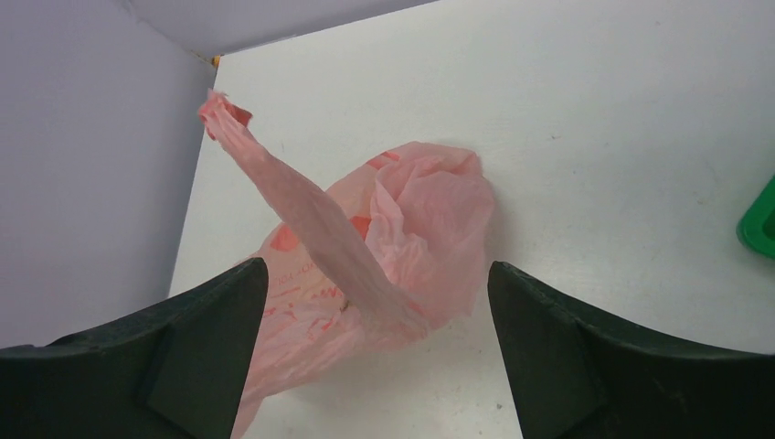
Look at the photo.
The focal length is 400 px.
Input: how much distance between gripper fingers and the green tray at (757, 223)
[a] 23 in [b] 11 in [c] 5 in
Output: [b]
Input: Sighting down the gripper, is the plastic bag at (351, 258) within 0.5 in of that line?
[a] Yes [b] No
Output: [b]
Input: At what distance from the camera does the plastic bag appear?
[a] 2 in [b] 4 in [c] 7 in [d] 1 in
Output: [c]
